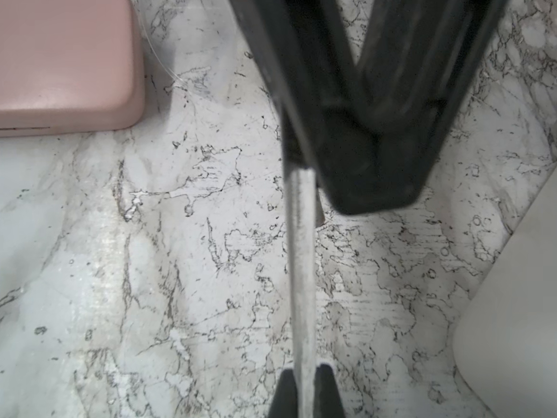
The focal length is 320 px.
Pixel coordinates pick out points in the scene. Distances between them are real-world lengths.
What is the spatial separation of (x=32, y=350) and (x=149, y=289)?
52 mm

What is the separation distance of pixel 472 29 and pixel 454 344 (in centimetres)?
16.5

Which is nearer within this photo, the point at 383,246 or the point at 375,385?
the point at 375,385

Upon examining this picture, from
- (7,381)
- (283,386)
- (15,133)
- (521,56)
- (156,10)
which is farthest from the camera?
(521,56)

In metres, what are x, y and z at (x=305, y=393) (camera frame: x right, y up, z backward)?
(0.007, -0.043, -0.082)

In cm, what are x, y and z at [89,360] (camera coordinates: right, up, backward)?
(-8.5, -6.4, -15.3)

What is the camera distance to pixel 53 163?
7.05 inches

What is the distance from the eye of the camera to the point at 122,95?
0.164 meters

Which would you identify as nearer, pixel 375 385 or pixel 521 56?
pixel 375 385

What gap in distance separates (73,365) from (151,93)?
0.457 ft

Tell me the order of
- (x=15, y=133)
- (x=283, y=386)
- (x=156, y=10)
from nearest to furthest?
(x=283, y=386) → (x=15, y=133) → (x=156, y=10)

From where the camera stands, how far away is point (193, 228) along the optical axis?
17.5 cm

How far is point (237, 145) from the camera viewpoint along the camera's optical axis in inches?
7.57

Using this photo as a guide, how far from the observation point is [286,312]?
0.167 meters

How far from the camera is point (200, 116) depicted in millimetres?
196

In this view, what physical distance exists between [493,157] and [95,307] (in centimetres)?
24.8

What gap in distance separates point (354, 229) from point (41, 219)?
0.534ft

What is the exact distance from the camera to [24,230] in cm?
16.7

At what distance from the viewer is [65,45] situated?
16.3 cm

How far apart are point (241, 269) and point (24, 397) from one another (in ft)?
0.339

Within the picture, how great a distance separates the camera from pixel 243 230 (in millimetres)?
177

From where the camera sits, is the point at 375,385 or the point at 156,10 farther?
the point at 156,10

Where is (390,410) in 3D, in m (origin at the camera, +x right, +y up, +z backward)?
(0.056, -0.093, -0.157)
